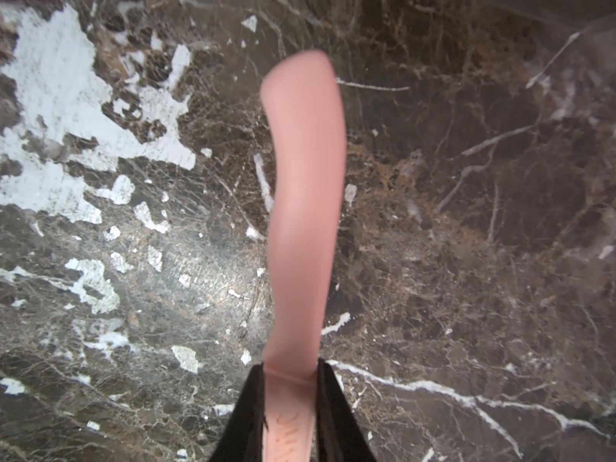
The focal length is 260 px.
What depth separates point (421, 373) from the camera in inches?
8.00

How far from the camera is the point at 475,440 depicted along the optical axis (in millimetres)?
234

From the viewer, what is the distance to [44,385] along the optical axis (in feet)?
0.51

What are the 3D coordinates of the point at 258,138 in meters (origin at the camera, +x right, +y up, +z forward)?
(-0.028, 0.047, 0.140)

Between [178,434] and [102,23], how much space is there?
0.788 ft

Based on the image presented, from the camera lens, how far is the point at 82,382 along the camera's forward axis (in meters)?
0.16

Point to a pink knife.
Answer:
[302,201]

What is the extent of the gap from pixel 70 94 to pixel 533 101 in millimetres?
250

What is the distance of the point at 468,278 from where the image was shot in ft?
0.61

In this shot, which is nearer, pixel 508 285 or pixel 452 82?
pixel 452 82

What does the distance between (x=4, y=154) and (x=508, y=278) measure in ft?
1.02

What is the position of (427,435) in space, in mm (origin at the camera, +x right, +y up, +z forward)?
(98, -158, 223)

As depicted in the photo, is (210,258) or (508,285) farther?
(508,285)

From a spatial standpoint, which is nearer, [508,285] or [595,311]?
[508,285]

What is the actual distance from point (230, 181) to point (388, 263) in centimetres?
11.0

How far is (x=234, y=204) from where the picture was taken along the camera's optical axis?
5.76 inches

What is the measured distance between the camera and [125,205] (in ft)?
0.45

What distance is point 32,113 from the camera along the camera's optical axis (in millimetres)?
118
